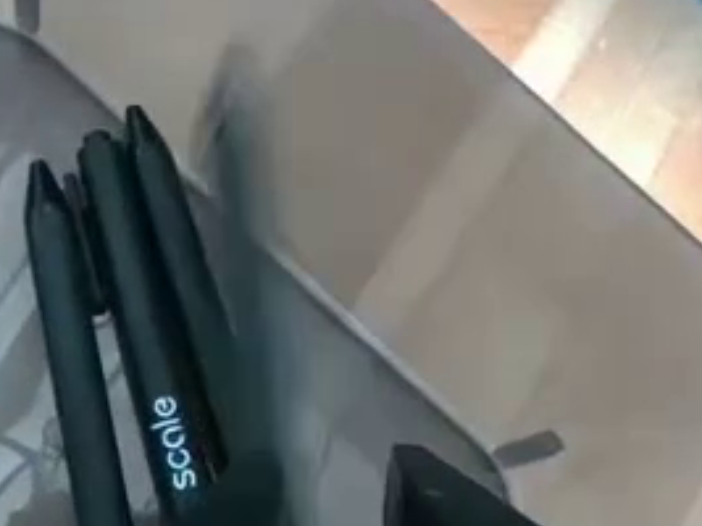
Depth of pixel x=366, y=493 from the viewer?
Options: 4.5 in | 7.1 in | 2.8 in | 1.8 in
7.1 in
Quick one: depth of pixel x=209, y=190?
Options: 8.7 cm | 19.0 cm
19.0 cm
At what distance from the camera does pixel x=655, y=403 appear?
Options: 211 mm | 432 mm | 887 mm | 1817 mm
211 mm
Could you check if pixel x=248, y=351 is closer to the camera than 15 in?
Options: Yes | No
Yes
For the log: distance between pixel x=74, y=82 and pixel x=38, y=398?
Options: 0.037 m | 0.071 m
0.071 m
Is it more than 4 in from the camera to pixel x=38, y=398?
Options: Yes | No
Yes
